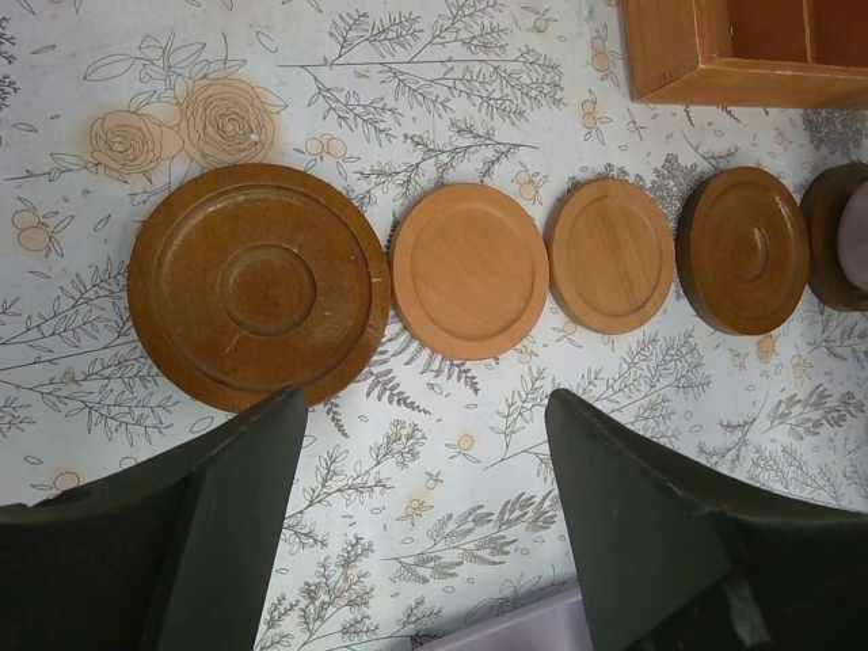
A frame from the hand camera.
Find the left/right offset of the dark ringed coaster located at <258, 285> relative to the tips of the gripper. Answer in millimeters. 74 left
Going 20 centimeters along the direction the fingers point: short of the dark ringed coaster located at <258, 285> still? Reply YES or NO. NO
